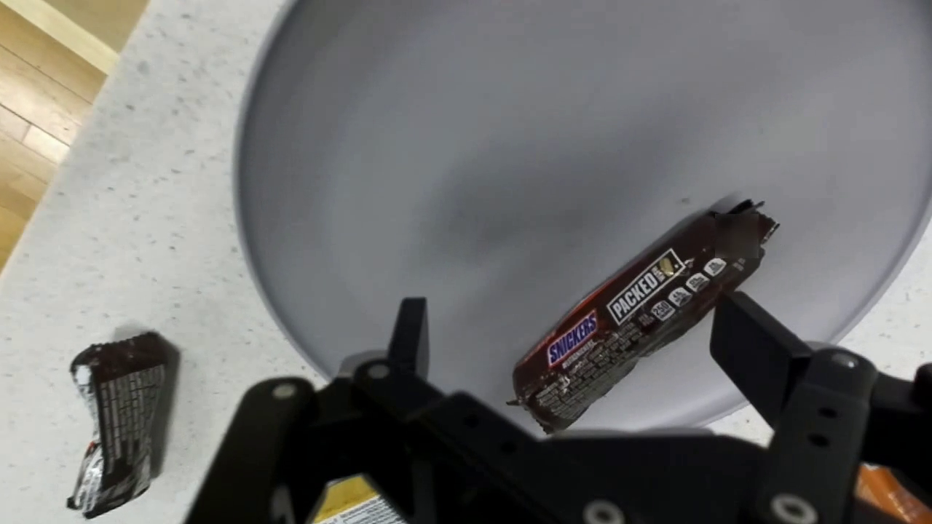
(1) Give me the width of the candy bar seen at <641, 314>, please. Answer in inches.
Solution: 1.4 in
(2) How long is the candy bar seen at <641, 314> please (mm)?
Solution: 129 mm
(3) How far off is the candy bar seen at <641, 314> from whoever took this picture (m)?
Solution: 0.216 m
